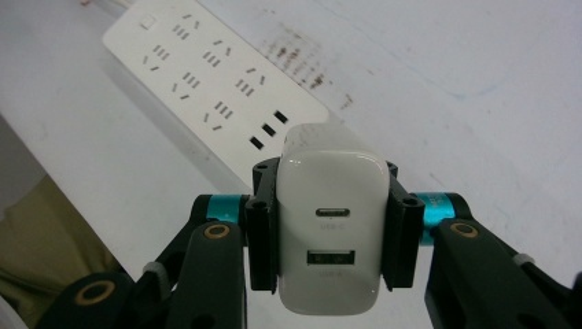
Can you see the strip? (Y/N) Y.
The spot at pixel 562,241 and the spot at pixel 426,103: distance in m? The distance of the spot at pixel 562,241 from the spot at pixel 426,103 is about 0.141 meters.
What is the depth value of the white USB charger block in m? The distance from the camera to the white USB charger block is 0.083 meters.
